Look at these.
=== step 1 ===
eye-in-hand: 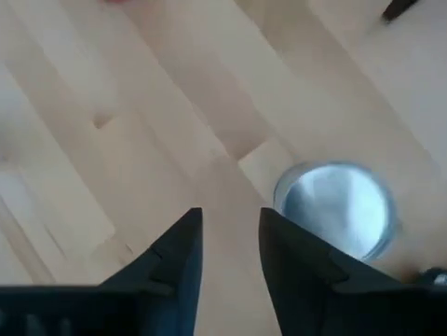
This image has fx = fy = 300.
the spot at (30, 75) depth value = 32 centimeters.
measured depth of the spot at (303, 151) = 28 centimeters.
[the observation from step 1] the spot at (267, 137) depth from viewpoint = 29 centimeters.
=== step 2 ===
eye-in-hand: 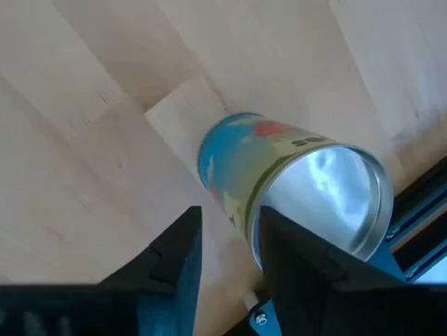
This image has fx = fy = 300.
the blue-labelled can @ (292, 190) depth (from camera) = 14 centimeters.
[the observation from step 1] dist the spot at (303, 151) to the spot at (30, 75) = 30 centimeters.
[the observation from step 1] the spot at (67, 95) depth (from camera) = 31 centimeters.
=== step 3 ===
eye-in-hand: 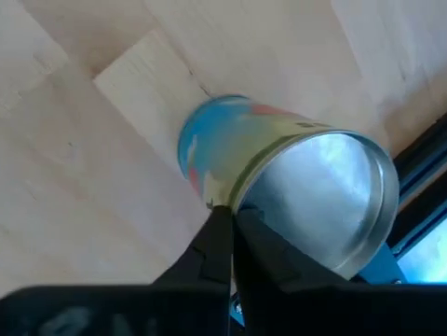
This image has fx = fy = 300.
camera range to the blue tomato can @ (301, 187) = 12 centimeters.
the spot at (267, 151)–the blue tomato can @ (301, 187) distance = 3 centimeters.
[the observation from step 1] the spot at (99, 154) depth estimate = 31 centimeters.
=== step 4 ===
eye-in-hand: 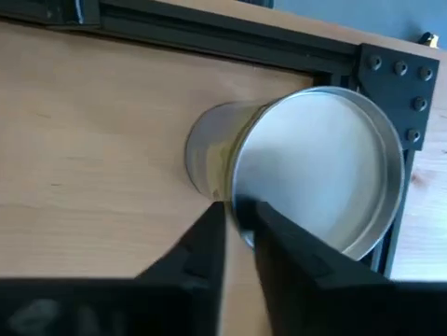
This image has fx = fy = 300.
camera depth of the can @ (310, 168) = 11 centimeters.
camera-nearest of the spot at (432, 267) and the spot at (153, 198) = The spot at (153, 198).
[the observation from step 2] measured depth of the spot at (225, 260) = 24 centimeters.
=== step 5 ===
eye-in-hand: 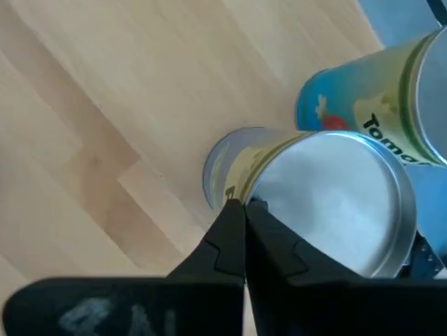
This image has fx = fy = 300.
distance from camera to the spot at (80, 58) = 18 centimeters.
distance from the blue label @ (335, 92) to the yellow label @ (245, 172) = 9 centimeters.
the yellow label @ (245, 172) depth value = 12 centimeters.
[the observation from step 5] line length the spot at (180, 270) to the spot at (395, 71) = 13 centimeters.
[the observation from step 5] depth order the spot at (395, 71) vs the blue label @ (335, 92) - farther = The blue label @ (335, 92).
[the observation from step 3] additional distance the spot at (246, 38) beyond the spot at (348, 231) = 4 centimeters.
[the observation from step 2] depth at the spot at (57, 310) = 3 centimeters.
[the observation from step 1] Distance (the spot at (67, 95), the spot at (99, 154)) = 7 centimeters.
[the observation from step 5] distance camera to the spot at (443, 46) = 13 centimeters.
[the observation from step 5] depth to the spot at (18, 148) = 30 centimeters.
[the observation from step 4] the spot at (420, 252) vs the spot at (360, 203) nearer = The spot at (360, 203).
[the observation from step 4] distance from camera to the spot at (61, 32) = 15 centimeters.
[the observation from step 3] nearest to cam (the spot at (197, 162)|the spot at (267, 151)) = The spot at (267, 151).
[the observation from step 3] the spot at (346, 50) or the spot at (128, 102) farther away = The spot at (346, 50).
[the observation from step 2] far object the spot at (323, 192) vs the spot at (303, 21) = The spot at (303, 21).
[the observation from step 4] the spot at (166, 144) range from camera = 18 centimeters.
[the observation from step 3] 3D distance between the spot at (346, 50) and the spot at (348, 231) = 13 centimeters.
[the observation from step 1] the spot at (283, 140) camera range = 29 centimeters.
